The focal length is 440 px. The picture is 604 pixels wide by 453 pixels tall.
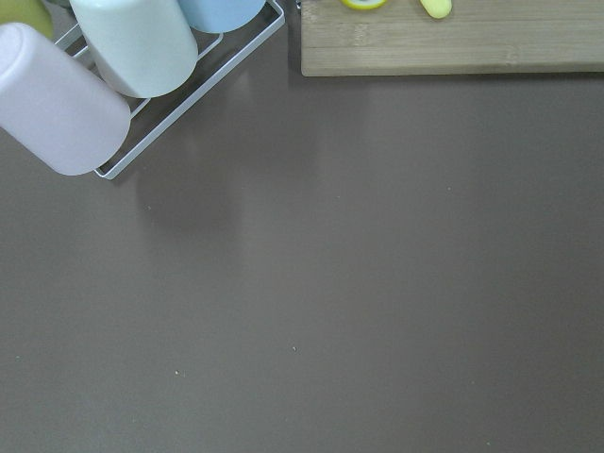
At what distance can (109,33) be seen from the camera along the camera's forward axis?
0.907ft

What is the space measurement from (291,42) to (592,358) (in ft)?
1.300

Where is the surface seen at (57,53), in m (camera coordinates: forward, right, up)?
(0.277, -0.155, 0.111)

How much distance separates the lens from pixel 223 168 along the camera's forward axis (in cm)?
41.4

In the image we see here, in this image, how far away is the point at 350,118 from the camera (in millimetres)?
411

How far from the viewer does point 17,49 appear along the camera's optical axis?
0.256 meters

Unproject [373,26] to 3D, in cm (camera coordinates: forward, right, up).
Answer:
(39.7, 6.4, 18.3)

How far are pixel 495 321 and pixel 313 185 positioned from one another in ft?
0.671

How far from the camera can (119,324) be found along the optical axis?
1.348 ft

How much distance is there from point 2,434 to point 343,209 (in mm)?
385

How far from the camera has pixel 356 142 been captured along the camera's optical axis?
409 millimetres

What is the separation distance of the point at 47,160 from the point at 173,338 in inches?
7.43

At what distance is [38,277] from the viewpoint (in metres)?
0.418

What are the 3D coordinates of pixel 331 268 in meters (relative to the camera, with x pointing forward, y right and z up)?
(0.403, 0.027, -0.036)

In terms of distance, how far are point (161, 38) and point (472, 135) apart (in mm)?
276

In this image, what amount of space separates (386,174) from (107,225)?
26.8 centimetres

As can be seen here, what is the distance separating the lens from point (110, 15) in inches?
10.45

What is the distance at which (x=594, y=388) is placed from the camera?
1.260 ft
